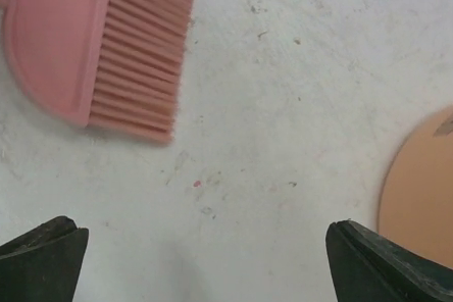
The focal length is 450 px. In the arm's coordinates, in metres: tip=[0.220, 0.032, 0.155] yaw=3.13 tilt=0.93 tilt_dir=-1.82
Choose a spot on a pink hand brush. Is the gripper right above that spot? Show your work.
Pink hand brush: pixel (96, 4)
Spot straight below the gripper: (136, 208)
Gap right in the image: about -0.029 m
Gap up in the image: about 0.120 m
Image right, in the arm's axes = (cos(yaw), sin(yaw)) = (cos(3.13), sin(3.13)) = (-1.000, 0.012)
Image up, in the arm's axes = (-sin(yaw), cos(yaw)) = (-0.012, -1.000)
Move = gap right * image right + gap up * image up = -0.029 * (-1.000, 0.012) + 0.120 * (-0.012, -1.000) = (0.028, -0.120) m
Goal = tip + move = (0.220, 0.032) + (0.028, -0.120) = (0.248, -0.088) m
Distance to move = sqrt(0.028^2 + (-0.120)^2) = 0.123 m
Lined up (within 0.02 m)? 0.123 >= 0.02, so no
